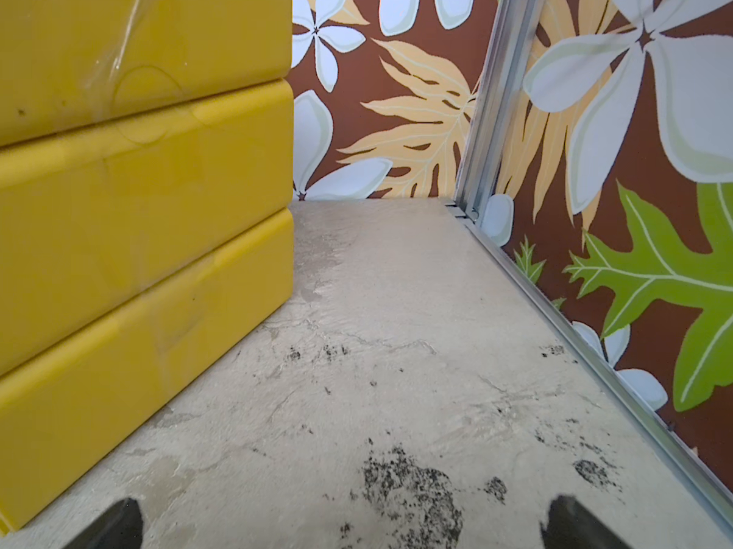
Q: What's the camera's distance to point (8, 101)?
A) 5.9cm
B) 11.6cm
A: B)
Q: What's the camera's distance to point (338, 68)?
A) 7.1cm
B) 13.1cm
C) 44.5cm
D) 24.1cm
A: C)
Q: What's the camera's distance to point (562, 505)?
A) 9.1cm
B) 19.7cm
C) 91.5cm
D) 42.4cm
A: A)
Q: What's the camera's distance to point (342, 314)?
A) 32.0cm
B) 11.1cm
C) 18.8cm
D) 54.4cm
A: A)
